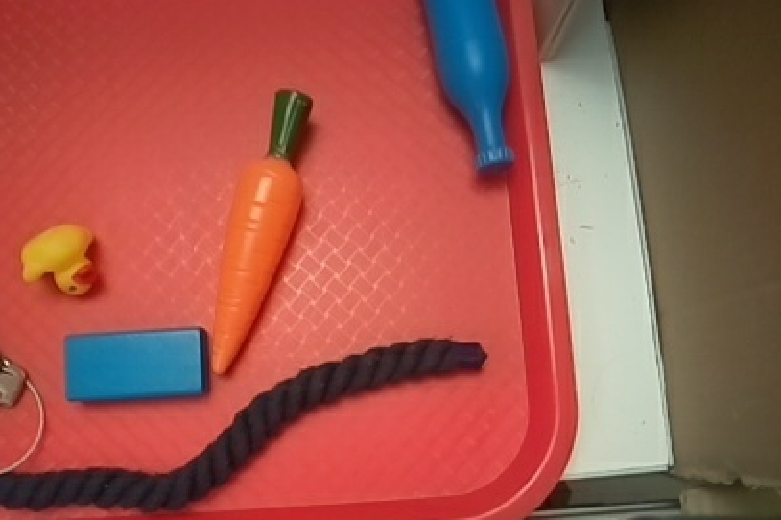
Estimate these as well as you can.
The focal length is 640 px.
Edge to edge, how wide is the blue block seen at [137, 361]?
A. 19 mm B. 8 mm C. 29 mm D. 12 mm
C.
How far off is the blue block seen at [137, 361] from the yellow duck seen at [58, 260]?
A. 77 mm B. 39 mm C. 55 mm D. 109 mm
C.
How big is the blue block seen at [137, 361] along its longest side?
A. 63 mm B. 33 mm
A.
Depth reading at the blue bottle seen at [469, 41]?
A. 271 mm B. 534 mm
A.
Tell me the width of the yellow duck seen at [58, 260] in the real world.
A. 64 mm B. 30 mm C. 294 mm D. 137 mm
B.
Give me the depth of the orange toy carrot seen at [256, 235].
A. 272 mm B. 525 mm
A.
